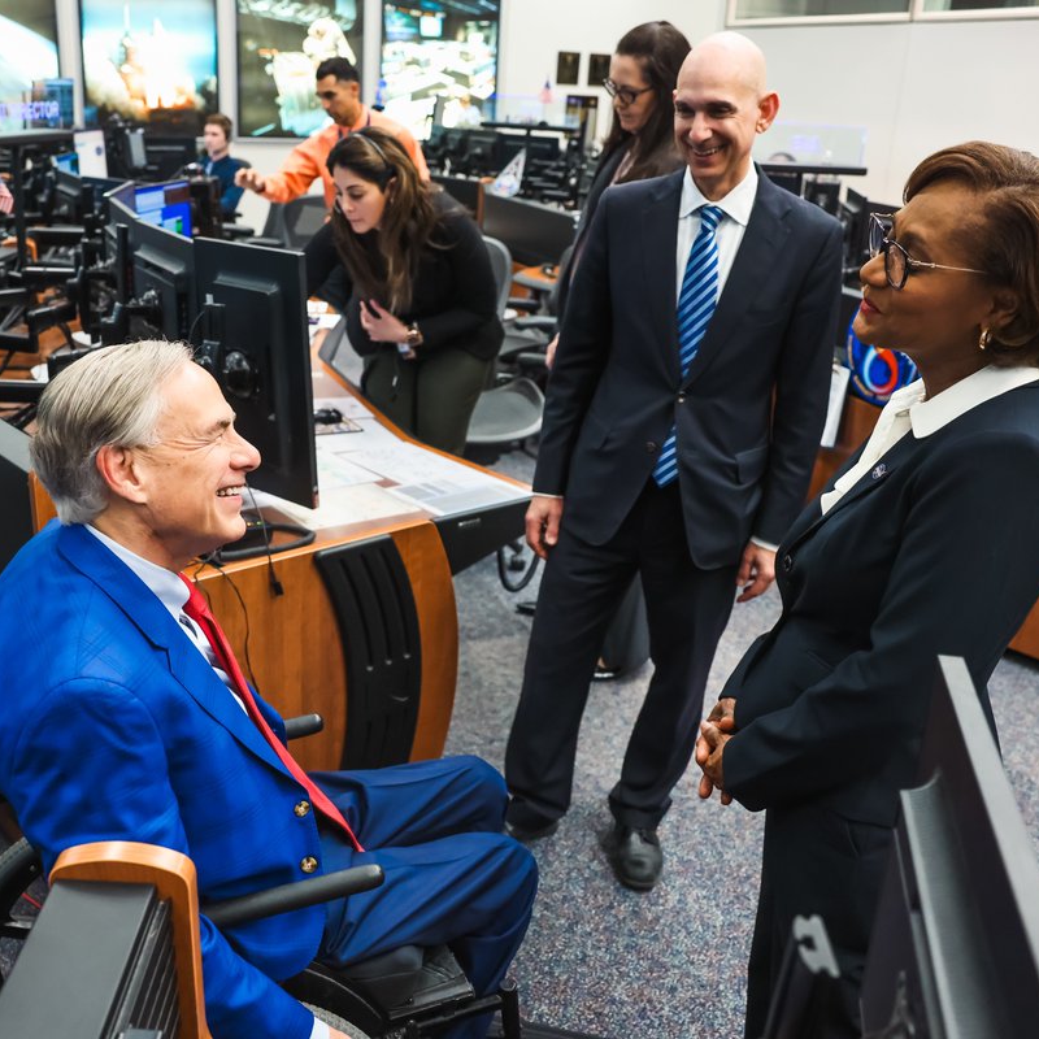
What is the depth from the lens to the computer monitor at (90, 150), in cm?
488.7
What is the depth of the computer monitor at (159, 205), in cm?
332.5
